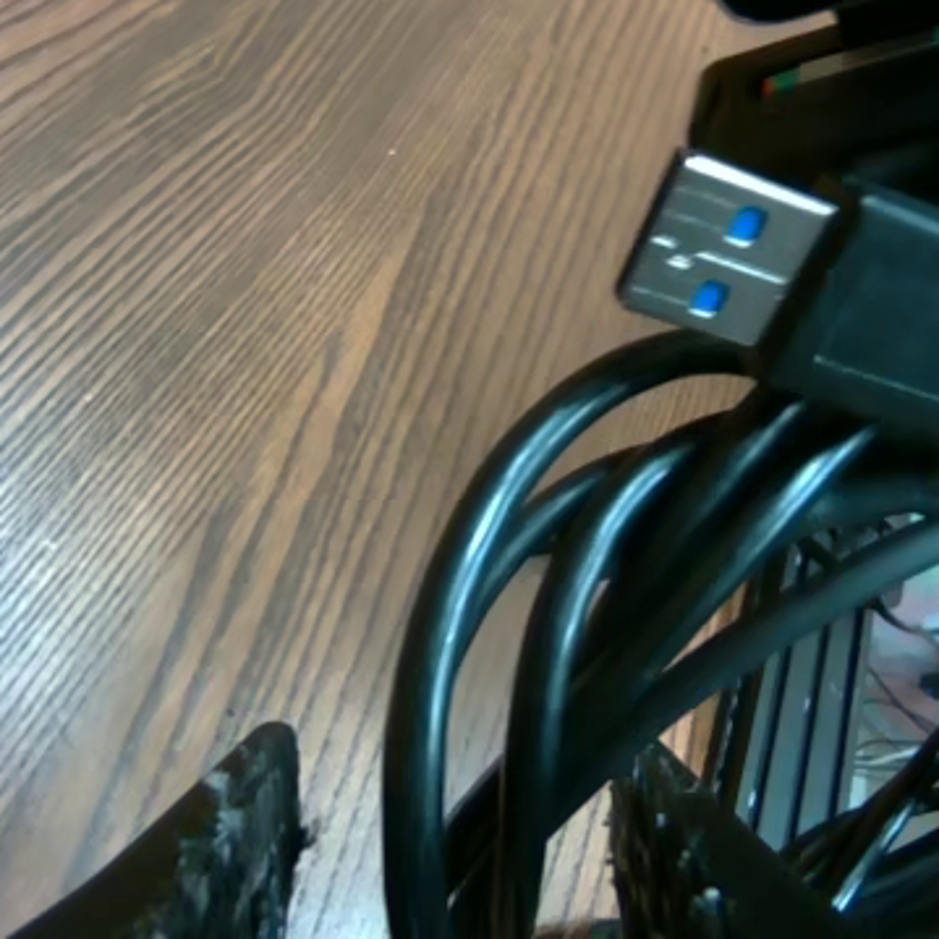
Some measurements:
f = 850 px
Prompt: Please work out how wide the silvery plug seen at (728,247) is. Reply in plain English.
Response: That'd be about 1.7 cm.

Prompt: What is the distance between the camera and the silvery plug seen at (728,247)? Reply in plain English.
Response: Approximately 8.9 cm.

